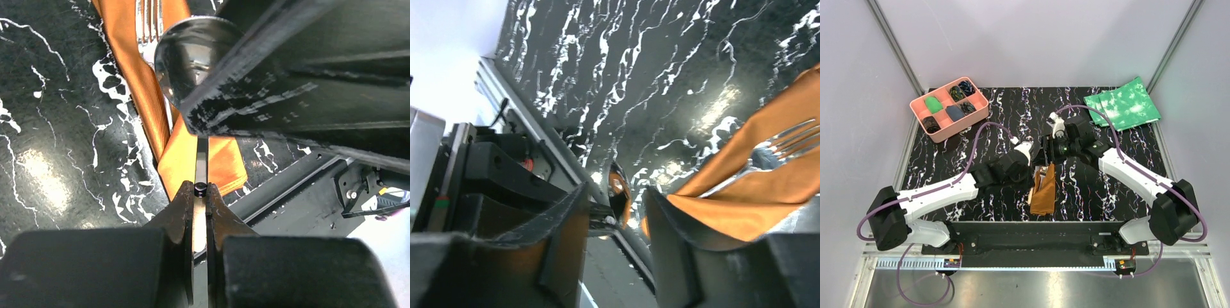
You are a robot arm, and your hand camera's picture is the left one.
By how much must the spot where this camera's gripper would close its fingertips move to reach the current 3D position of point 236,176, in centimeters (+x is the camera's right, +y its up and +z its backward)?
(3.5, -0.3, -12.1)

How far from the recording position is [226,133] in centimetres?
7.9

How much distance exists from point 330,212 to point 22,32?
1.368 feet

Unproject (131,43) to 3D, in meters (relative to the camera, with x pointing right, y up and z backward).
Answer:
(-0.066, 0.100, -0.222)

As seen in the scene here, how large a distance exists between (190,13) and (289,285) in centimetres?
27.4

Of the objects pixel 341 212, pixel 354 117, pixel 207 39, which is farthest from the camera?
pixel 341 212

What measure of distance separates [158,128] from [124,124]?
3.5 centimetres

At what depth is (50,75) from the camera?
0.215 m

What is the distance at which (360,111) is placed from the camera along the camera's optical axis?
62 millimetres

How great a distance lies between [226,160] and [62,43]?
187 millimetres

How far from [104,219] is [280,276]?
252 millimetres

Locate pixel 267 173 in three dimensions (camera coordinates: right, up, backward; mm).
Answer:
(79, -22, -319)

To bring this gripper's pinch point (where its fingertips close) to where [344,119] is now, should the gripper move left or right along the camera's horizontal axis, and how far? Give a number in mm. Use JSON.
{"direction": "right", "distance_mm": 38}

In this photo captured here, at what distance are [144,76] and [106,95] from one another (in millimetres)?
41

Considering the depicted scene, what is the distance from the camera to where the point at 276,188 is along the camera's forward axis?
1.121 ft

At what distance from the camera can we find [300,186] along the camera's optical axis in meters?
0.353

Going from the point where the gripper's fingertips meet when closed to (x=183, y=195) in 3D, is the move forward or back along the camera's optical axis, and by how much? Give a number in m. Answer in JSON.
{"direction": "back", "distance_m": 0.031}

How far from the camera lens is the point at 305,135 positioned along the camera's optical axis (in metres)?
0.071

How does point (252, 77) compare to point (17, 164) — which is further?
point (17, 164)

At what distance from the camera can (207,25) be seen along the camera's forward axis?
3.32 inches

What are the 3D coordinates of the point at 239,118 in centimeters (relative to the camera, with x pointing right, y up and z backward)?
(0.9, 1.1, -7.1)

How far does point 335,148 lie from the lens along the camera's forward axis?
68 millimetres

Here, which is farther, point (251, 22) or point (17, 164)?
point (17, 164)

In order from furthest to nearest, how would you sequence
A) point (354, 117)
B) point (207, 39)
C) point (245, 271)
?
point (207, 39), point (354, 117), point (245, 271)

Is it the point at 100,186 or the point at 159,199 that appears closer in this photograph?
the point at 100,186

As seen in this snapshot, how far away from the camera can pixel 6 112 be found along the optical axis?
20.7 cm

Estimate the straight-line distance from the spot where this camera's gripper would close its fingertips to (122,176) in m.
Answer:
0.131
